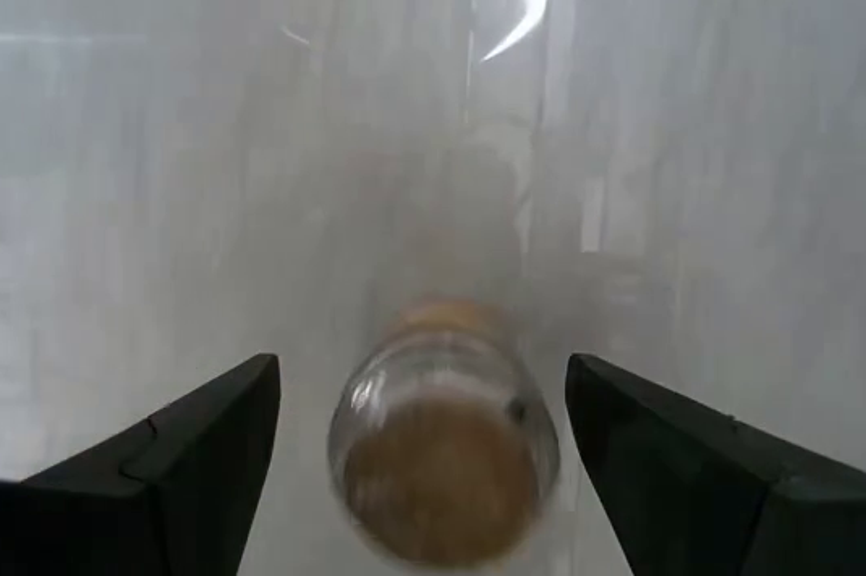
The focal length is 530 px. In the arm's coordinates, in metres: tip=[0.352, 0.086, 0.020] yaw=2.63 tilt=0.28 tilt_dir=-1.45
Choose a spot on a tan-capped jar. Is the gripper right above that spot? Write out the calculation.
Tan-capped jar: at (444, 447)
Spot straight below the gripper: (429, 380)
Gap right in the picture ≈ 0.004 m
Gap up in the picture ≈ -0.003 m
Picture right, in the arm's axes = (cos(yaw), sin(yaw)) = (cos(2.63), sin(2.63)) = (-0.872, 0.490)
Picture up, in the arm's axes = (-sin(yaw), cos(yaw)) = (-0.490, -0.872)
Move = gap right × picture right + gap up × picture up = 0.004 × (-0.872, 0.490) + (-0.003) × (-0.490, -0.872) = (-0.002, 0.005) m
Target = tip + move = (0.352, 0.086) + (-0.002, 0.005) = (0.350, 0.091) m
Length of the move = √((-0.002)² + 0.005²) = 0.005 m
Lined up (within 0.02 m)? 0.005 < 0.02, so yes
